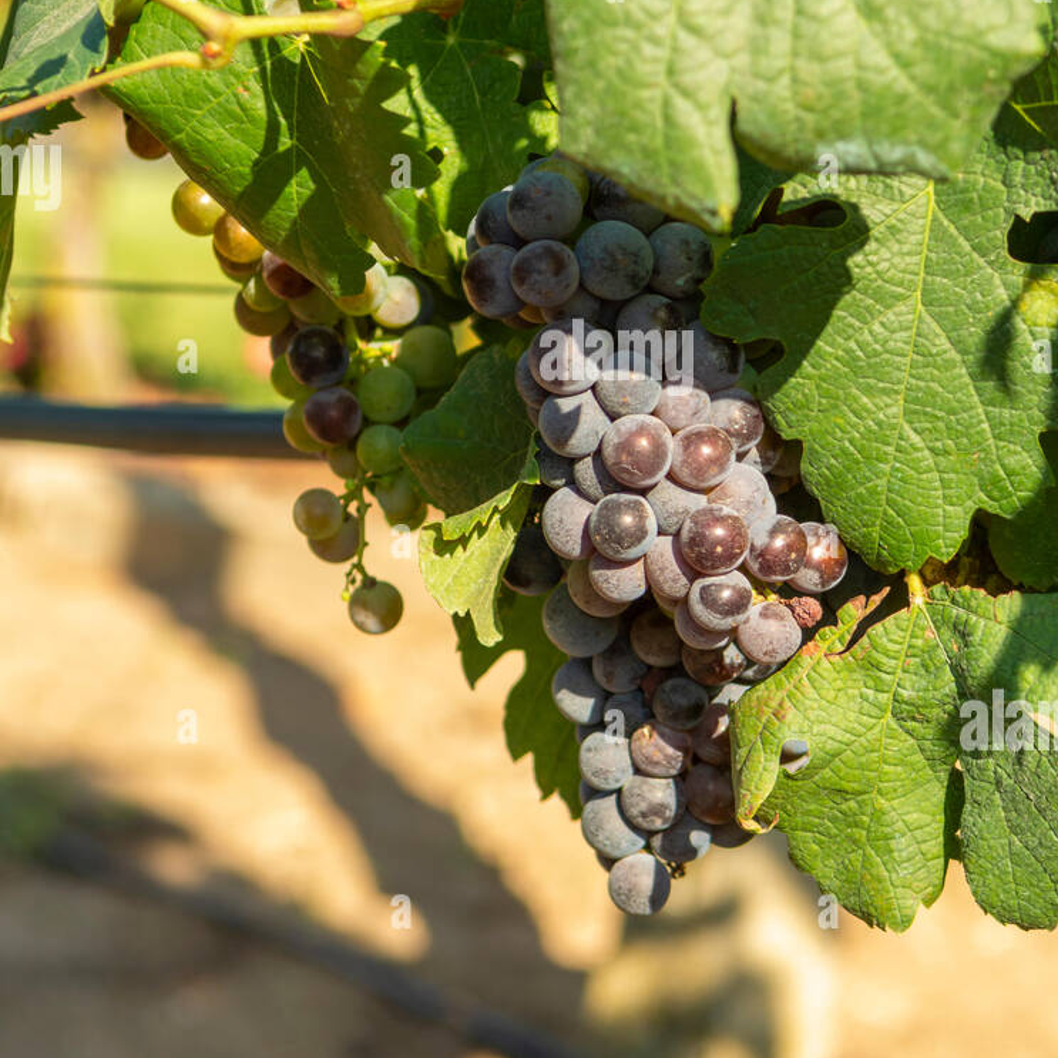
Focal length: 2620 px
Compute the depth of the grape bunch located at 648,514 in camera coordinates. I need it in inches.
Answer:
About 22.5 in.
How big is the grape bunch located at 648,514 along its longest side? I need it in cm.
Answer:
About 15.6 cm.
